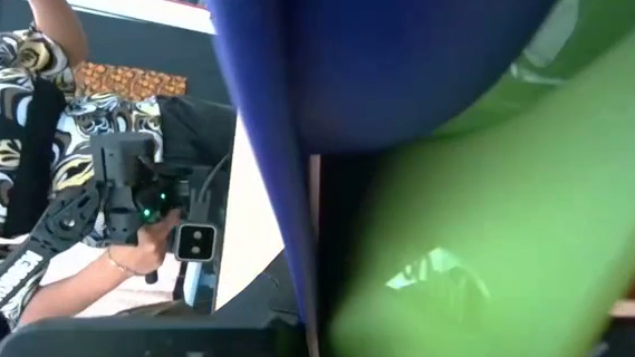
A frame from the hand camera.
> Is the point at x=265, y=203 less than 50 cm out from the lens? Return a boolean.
true
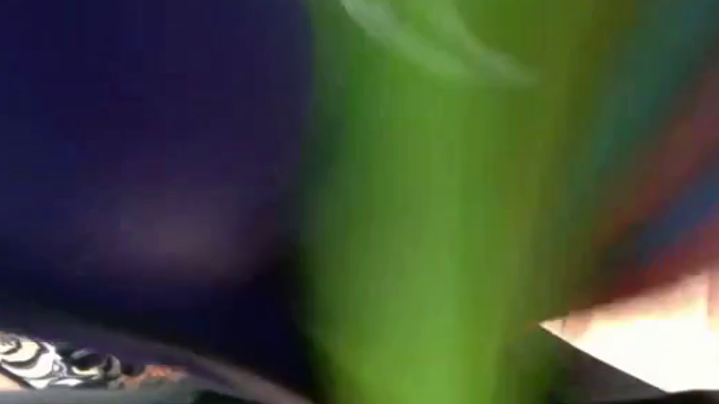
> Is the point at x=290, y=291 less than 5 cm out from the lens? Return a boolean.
false
